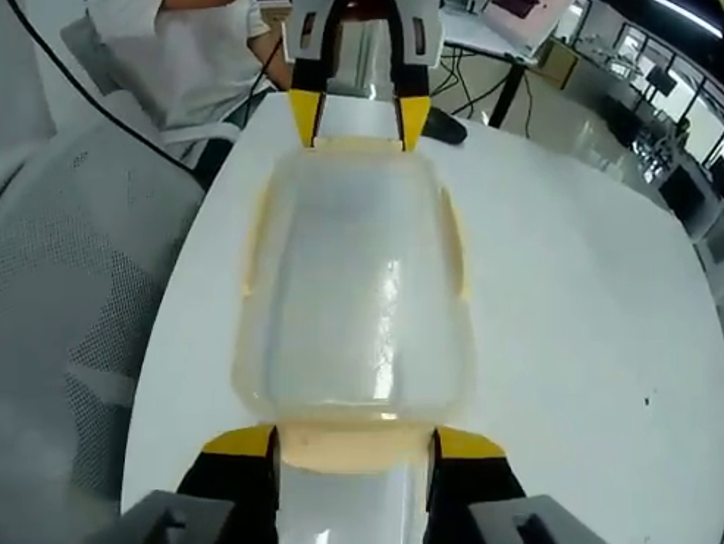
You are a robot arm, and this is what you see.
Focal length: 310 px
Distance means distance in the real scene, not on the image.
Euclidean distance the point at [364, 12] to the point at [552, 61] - 510.1 cm
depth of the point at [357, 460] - 10.9 cm
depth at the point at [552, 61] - 315.8 cm
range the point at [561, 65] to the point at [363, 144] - 503.6 cm
